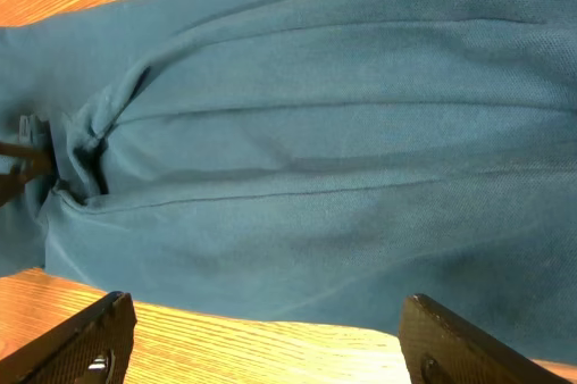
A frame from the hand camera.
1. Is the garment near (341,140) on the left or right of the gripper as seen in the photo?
That's right.
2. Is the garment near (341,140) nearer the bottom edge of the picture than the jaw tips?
No.
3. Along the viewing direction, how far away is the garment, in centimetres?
It's 23.7 cm away.
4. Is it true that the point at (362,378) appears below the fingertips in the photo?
Yes.
